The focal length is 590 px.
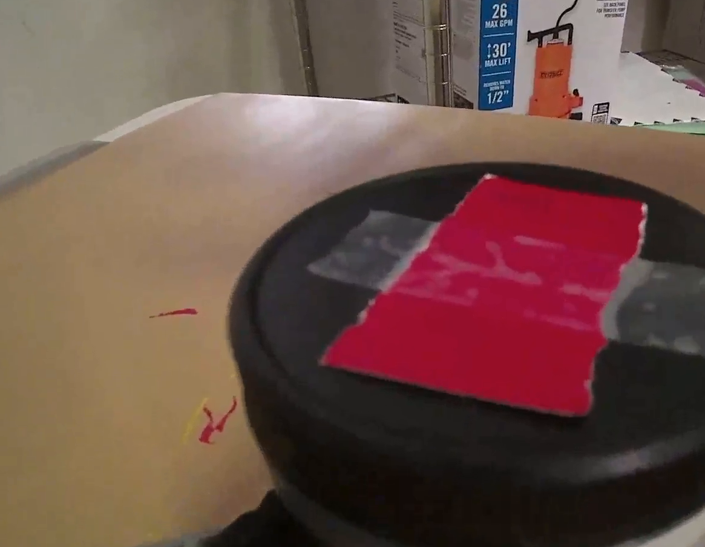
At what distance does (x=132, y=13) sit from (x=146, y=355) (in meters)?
0.835

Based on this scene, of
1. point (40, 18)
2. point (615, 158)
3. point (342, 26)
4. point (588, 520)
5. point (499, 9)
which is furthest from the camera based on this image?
point (342, 26)

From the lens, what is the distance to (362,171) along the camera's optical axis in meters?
0.316

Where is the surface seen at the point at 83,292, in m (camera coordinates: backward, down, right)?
(-0.244, 0.006, -0.105)

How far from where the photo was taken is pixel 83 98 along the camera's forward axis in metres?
0.922

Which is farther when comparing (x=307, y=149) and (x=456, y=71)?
(x=456, y=71)

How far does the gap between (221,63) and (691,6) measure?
949 millimetres

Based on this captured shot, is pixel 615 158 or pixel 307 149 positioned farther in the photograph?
pixel 307 149

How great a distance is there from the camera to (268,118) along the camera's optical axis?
0.408 meters

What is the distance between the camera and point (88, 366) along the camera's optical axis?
203 millimetres

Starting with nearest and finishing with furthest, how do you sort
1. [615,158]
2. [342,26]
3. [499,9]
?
[615,158]
[499,9]
[342,26]

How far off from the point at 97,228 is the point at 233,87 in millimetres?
753

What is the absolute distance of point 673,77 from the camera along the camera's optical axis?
0.917 m

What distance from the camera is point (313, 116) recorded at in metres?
0.408

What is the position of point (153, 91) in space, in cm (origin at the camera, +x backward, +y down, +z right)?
(-95.3, -27.3, -30.0)

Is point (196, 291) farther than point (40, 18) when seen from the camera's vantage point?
No

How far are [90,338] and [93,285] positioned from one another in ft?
0.124

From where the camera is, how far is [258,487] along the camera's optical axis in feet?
0.493

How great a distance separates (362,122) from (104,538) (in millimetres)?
297

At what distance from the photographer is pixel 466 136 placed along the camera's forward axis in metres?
0.352

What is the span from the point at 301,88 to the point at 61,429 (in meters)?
0.910

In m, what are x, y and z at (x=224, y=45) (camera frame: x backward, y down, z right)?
(-0.957, -0.345, -0.197)

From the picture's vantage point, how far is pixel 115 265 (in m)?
0.259
